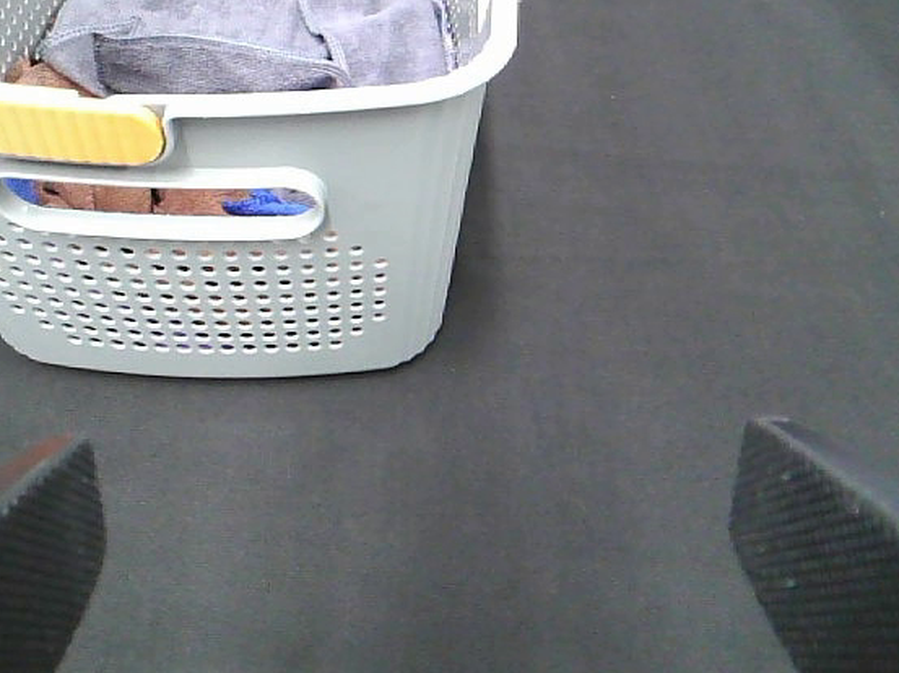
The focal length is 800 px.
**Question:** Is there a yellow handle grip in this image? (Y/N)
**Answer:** Y

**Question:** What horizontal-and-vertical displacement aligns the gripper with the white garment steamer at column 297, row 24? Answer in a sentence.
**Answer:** I don't see a white garment steamer.

